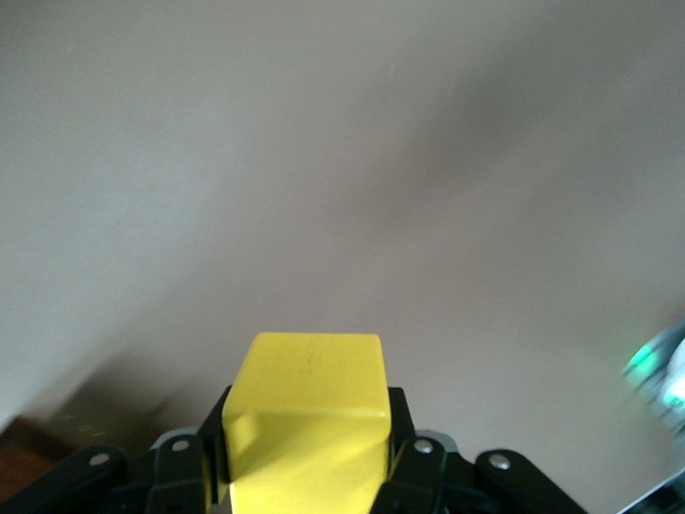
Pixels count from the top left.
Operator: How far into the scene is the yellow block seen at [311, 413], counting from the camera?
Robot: 12.1 cm
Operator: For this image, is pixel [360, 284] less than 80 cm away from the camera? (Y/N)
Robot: Y
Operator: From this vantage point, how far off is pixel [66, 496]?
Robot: 9.5 cm
